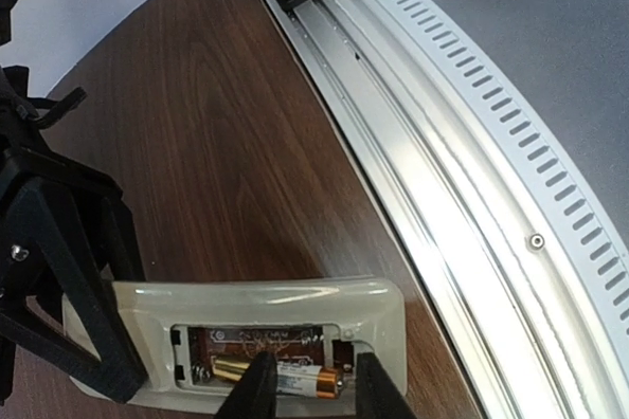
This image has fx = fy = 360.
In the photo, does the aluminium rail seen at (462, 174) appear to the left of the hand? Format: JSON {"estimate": false}
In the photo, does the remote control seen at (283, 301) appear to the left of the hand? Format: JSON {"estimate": true}
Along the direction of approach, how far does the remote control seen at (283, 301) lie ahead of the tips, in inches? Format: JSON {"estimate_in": 0.7}
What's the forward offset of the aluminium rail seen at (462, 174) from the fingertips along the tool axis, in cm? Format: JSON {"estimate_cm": 14.3}
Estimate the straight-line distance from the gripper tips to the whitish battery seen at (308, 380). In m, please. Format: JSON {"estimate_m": 0.008}
